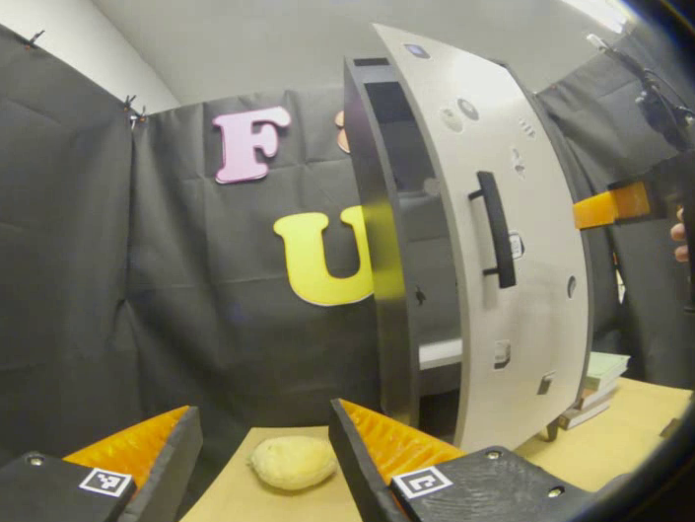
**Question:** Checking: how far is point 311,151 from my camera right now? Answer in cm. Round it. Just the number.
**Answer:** 104

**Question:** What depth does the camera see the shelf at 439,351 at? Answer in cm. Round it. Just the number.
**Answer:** 56

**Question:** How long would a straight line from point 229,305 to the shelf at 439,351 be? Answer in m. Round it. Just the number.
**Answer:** 0.65

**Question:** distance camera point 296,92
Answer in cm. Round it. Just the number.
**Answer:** 111

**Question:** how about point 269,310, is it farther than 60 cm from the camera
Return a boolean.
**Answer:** true

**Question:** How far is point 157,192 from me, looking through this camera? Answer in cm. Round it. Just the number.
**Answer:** 93

